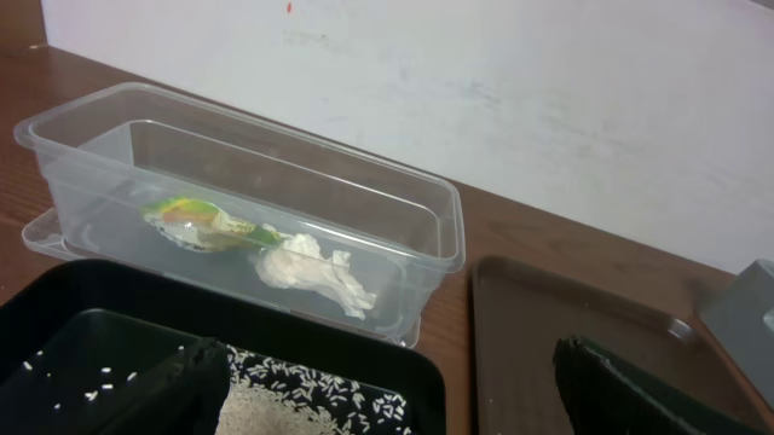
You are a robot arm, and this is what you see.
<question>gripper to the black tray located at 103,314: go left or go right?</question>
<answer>left</answer>
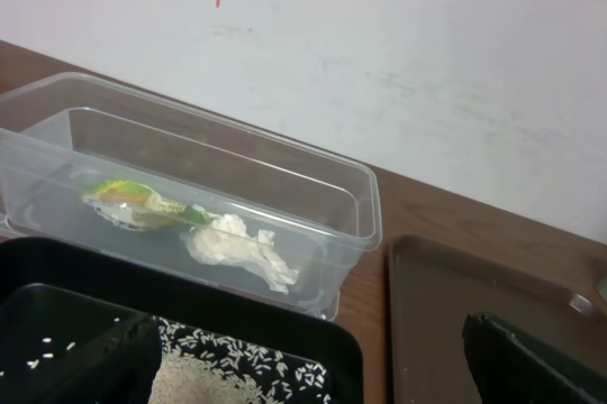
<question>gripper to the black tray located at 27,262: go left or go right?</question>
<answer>left</answer>
